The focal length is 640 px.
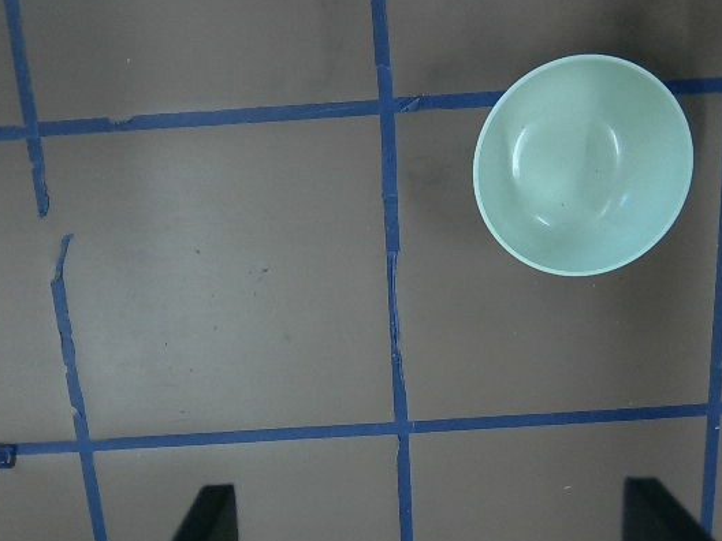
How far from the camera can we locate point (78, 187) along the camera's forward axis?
456 mm

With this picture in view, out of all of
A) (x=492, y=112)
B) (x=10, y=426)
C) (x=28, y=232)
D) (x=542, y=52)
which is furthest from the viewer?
(x=10, y=426)

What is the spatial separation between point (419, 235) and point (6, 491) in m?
0.387

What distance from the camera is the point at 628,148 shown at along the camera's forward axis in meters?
0.427

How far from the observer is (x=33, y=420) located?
499 mm

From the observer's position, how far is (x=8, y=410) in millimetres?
498

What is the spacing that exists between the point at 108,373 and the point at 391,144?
0.900 feet

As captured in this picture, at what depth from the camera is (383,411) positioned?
1.610ft

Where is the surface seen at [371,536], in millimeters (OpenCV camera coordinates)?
(8, 215, 516)

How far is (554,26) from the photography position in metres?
0.424

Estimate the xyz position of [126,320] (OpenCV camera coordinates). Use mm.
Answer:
(-174, 37, 479)

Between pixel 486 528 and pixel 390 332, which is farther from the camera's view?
pixel 486 528

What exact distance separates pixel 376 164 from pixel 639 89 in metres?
0.176

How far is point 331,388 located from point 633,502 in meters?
0.361

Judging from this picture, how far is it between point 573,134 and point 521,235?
0.265 ft

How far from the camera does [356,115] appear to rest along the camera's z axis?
440 millimetres

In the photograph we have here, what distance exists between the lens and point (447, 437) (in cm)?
49.4

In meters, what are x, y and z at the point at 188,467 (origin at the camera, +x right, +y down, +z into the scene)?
(-0.136, 0.156, 0.506)

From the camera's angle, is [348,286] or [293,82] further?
[348,286]

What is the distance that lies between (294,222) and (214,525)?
0.342 metres

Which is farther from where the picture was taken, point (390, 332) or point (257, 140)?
point (390, 332)

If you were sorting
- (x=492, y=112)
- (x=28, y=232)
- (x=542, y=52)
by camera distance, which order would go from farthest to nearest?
(x=28, y=232) → (x=542, y=52) → (x=492, y=112)

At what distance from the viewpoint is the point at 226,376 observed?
1.598 ft
